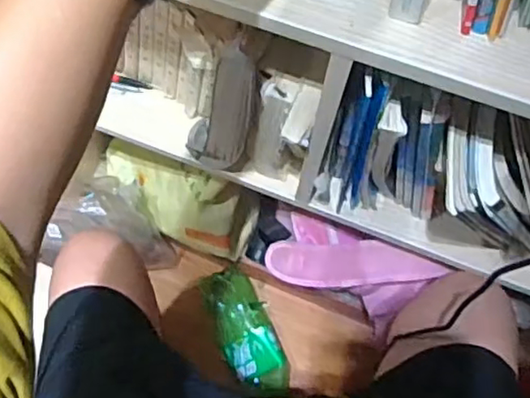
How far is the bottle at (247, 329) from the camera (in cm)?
111.5
